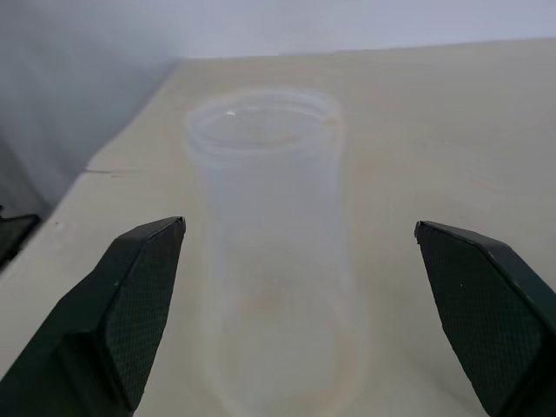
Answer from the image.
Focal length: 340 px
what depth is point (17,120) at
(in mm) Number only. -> 807
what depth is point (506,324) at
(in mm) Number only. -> 64
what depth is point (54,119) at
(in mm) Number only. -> 798
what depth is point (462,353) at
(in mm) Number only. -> 77
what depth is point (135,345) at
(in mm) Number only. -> 67
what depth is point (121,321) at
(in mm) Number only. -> 62
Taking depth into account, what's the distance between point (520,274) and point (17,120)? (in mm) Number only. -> 1027
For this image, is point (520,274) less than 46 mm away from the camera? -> no
